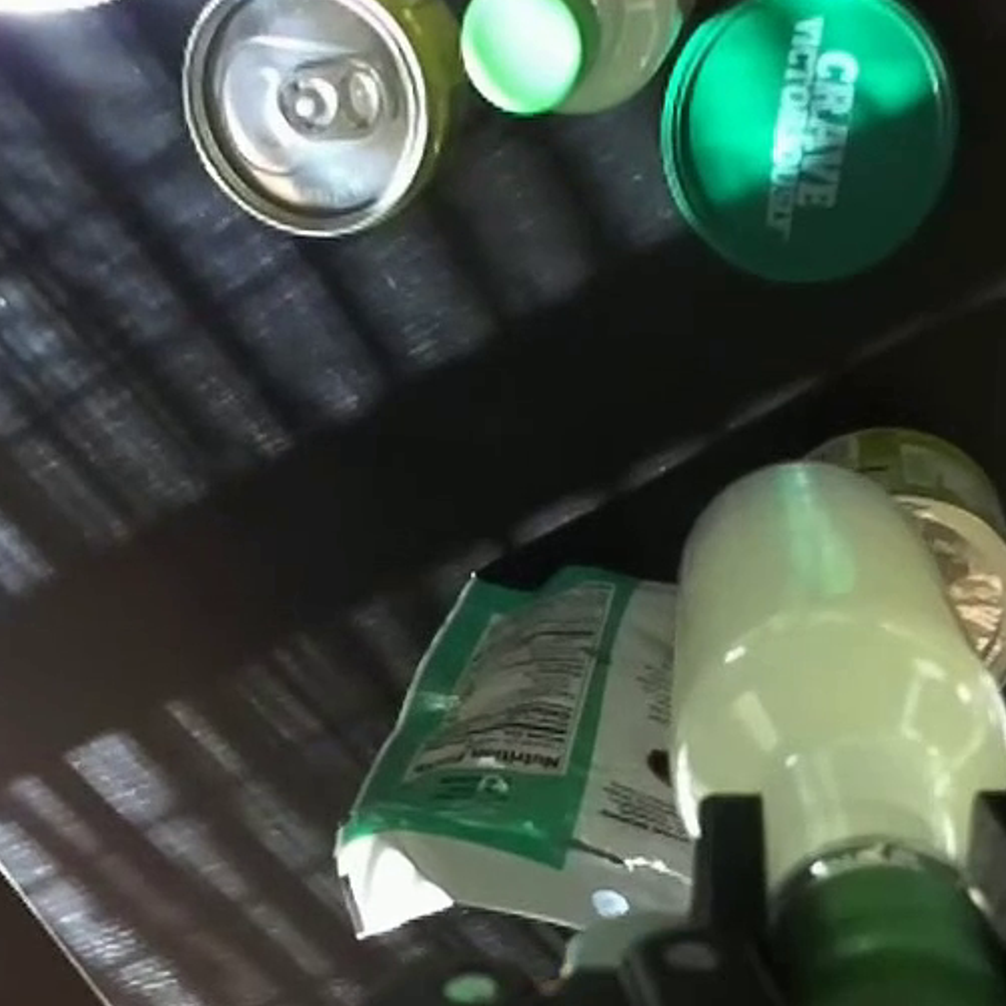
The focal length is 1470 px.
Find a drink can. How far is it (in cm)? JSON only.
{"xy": [325, 63], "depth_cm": 31.1}
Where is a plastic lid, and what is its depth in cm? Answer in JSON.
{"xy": [512, 59], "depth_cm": 28.6}
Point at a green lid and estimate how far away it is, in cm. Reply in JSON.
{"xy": [806, 123], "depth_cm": 44.0}
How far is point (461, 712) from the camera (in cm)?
43.7
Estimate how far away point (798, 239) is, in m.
0.457
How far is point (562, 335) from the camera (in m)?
0.486
